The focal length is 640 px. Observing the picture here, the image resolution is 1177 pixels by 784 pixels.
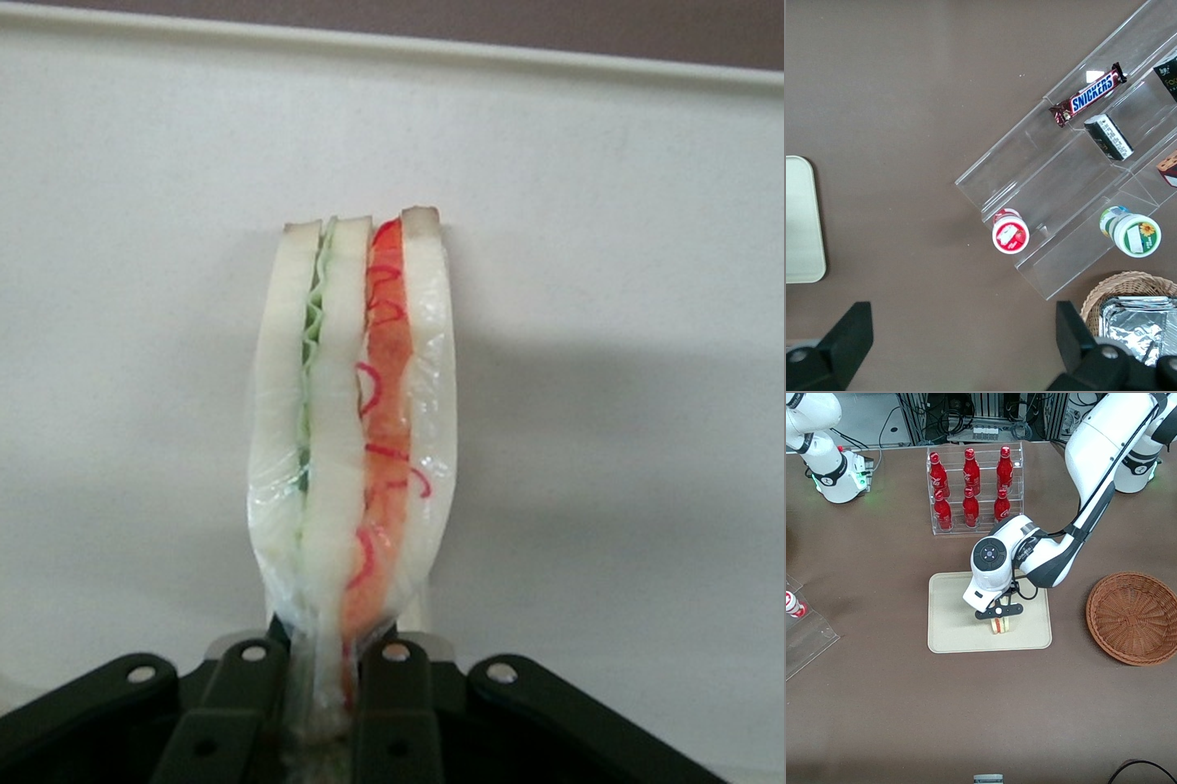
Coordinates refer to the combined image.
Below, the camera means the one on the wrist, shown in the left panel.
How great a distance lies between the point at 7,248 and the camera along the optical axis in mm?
212

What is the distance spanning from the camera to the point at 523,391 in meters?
0.217

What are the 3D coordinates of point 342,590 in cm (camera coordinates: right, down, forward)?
(-1.0, 3.8, 12.1)

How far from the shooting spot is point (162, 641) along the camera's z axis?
0.247m

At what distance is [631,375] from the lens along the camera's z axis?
21.4 cm

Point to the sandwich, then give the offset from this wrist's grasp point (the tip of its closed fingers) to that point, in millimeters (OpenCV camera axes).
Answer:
(352,475), offset (4, -38, -34)

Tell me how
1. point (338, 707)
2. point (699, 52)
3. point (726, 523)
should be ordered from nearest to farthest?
1. point (338, 707)
2. point (699, 52)
3. point (726, 523)

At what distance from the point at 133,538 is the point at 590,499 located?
6.68 inches

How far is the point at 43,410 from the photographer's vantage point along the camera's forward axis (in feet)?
0.741

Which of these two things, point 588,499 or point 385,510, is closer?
point 385,510

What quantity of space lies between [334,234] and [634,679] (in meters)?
0.203

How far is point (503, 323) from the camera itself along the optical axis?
0.212 metres

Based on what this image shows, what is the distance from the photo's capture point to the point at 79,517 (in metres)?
0.236

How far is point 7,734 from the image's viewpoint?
0.094 metres

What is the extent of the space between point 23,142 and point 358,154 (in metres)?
0.108

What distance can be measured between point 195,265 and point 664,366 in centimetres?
16.1

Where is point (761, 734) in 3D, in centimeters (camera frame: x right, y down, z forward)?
(14.5, 13.4, 24.6)

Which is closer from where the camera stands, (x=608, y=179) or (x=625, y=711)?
(x=608, y=179)
